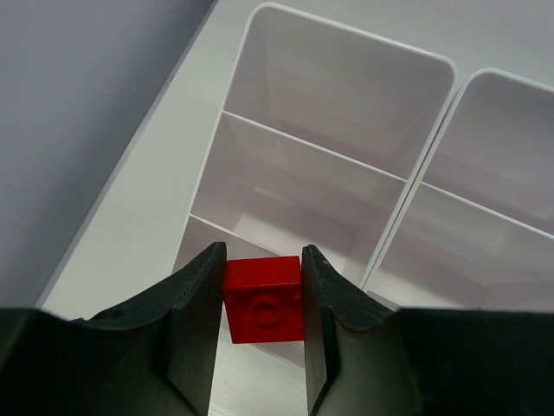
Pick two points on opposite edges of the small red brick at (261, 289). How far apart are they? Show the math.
Real span ≈ 3.3 cm
Edge pixels: (260, 258), (265, 342)
Span in pixels = √((265 - 260)² + (342 - 258)²) = 84 px
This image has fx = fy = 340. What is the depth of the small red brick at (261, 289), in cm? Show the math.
Depth = focal length · real span / span in pixels = 340 · 3.3 / 84 = 13.4 cm
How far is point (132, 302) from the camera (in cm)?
8.6
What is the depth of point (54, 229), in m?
0.29
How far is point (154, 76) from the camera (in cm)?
33.1
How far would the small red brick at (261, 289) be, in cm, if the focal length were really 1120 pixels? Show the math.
Depth = focal length · real span / span in pixels = 1120 · 3.3 / 84 = 44.0 cm
